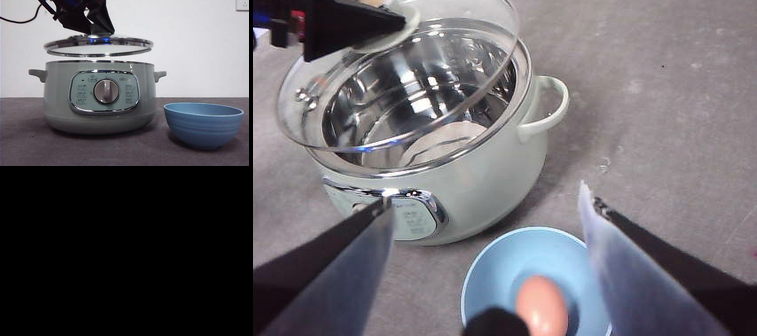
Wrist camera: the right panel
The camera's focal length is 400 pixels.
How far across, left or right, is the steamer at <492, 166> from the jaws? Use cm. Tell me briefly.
Probably 0.2 cm to the right.
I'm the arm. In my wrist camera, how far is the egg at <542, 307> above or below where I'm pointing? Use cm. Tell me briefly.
Move 17.9 cm down.
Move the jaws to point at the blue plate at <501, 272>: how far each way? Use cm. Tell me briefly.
Roughly 1.0 cm to the right and 17.8 cm down.
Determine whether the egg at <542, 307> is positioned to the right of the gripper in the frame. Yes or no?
yes
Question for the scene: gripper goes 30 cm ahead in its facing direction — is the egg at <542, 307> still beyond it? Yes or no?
no
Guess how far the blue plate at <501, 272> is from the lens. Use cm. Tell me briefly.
Maybe 35.9 cm.
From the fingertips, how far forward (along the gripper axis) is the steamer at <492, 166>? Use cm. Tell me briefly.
That'd be 20.0 cm.
